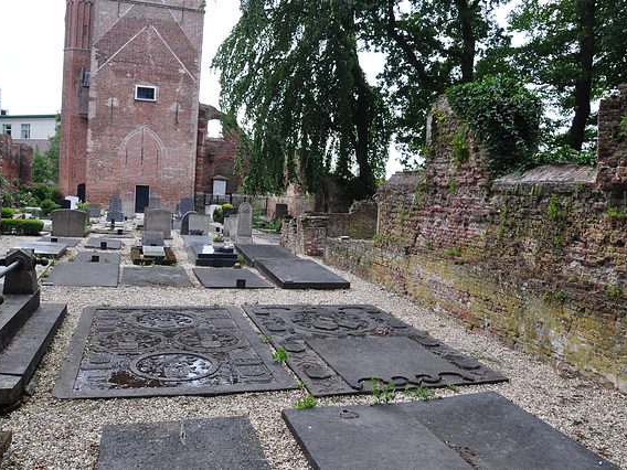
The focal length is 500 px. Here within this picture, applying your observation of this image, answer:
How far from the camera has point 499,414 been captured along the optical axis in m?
4.55

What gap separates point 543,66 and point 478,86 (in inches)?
340

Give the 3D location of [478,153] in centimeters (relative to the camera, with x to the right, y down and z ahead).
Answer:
(271, -133, 821)

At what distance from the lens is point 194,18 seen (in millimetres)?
31853

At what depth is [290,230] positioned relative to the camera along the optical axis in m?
16.5

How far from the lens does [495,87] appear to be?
26.7 ft

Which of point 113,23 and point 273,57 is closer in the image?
point 273,57

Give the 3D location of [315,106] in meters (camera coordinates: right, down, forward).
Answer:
(0.06, -4.37, 17.08)

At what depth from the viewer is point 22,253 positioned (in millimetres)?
6338

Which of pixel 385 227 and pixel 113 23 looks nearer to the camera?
pixel 385 227

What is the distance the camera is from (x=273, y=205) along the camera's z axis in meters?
30.5

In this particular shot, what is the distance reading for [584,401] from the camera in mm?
5096

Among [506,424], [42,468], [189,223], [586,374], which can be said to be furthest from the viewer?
[189,223]

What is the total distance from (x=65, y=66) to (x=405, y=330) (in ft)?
111

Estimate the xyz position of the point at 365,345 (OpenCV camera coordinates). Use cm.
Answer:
(68, 143, 648)

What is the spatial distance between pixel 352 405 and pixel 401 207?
6.26m

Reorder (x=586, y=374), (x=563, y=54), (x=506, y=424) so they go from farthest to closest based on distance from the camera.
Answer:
1. (x=563, y=54)
2. (x=586, y=374)
3. (x=506, y=424)

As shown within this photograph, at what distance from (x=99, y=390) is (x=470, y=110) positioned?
22.3ft

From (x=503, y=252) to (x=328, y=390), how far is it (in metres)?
3.96

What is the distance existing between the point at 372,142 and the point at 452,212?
11.7 meters

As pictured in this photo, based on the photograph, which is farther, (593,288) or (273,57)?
(273,57)

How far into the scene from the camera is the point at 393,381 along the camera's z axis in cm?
528

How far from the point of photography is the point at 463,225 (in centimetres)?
847
